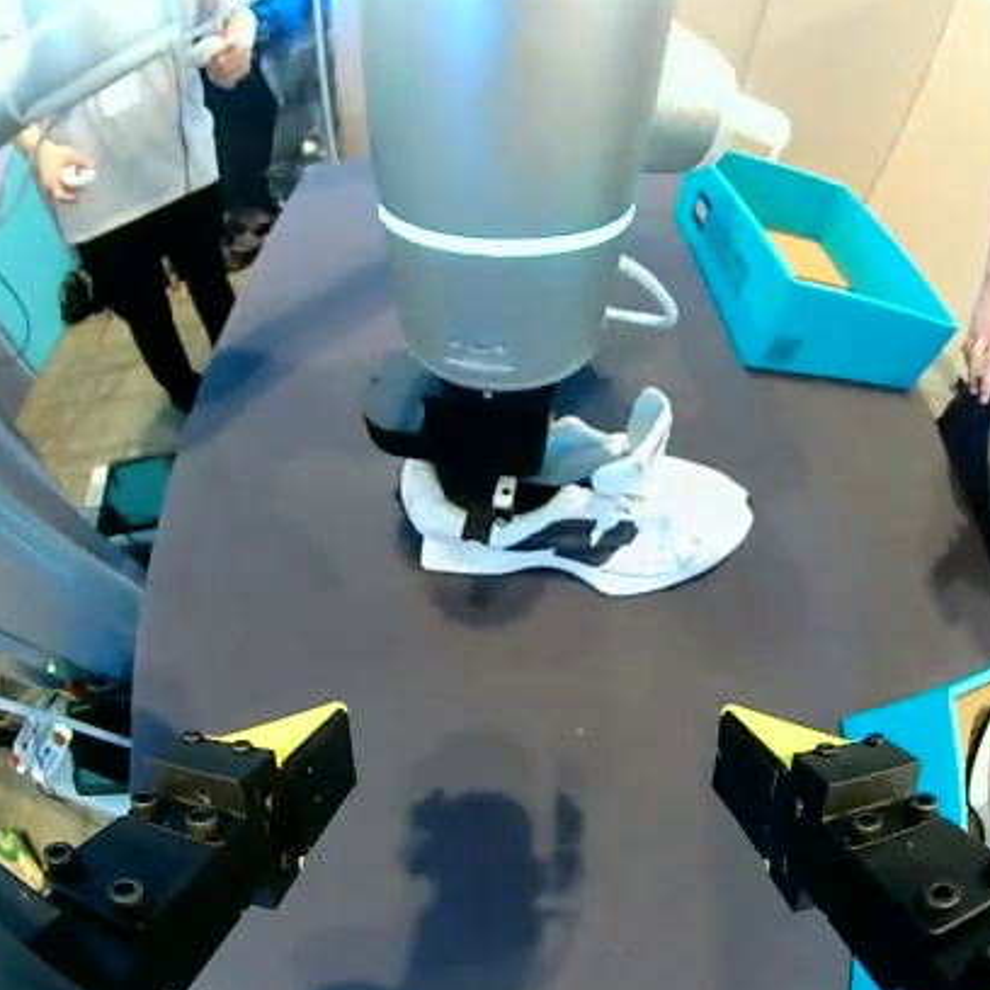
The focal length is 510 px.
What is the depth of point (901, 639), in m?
0.42
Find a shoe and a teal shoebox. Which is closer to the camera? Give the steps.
Shoe: at (656, 520), depth ≈ 38.2 cm
Teal shoebox: at (818, 289), depth ≈ 43.6 cm
Compare the depths: 38.2 < 43.6
Closer: shoe
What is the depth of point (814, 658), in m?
0.41
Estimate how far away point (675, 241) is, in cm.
67.0
